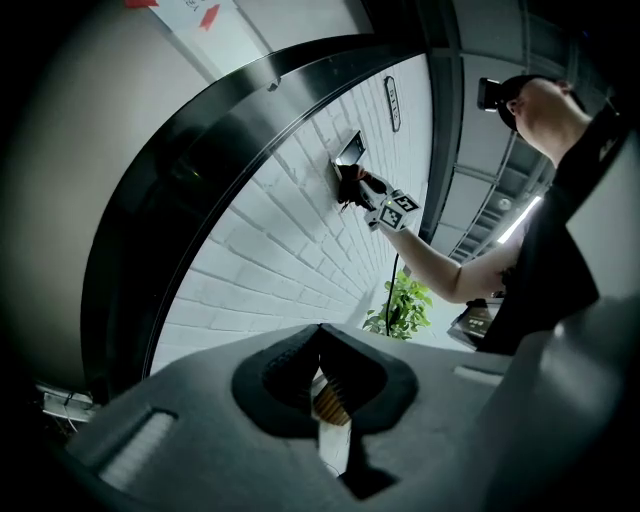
**Question:** the depth at the spot at (x=257, y=312)? [metres] Return JSON.
**Answer:** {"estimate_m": 0.378}

**Question:** Estimate the distance between the camera and the spot at (x=380, y=247). [metres] Return JSON.
**Answer:** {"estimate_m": 1.045}

**Question:** I'm wondering how far the spot at (x=257, y=312) is from the spot at (x=380, y=247). [metres] Return JSON.
**Answer:** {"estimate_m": 0.923}

**Question:** I need to know which is nearer the camera, the spot at (x=350, y=272) or the spot at (x=416, y=320). Return JSON.
**Answer:** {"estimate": "spot at (x=350, y=272)"}

**Question:** Tell me the distance between the camera and the spot at (x=289, y=310). [metres] Return JSON.
**Answer:** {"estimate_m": 0.491}

